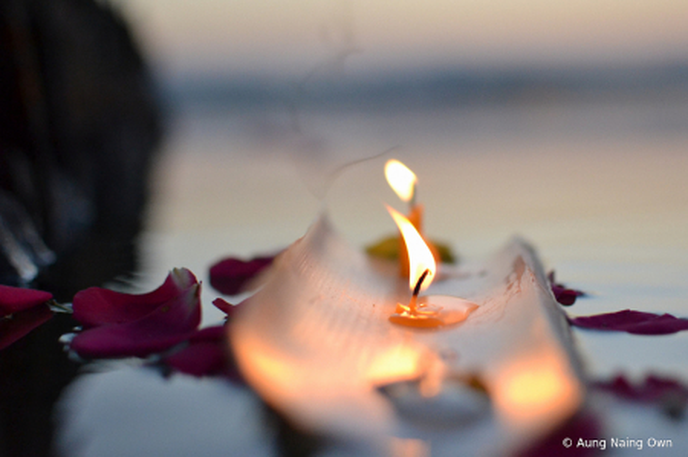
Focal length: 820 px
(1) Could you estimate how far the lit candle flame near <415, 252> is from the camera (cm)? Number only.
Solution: 24.0
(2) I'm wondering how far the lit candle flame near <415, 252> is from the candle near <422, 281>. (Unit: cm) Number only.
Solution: 1.0
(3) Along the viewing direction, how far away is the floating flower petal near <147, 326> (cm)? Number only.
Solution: 23.5
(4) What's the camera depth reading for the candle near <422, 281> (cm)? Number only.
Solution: 23.5
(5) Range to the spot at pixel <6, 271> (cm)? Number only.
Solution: 32.2
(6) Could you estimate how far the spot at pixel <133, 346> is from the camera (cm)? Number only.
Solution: 22.7
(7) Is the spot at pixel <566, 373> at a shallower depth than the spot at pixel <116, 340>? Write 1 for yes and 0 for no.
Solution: 1
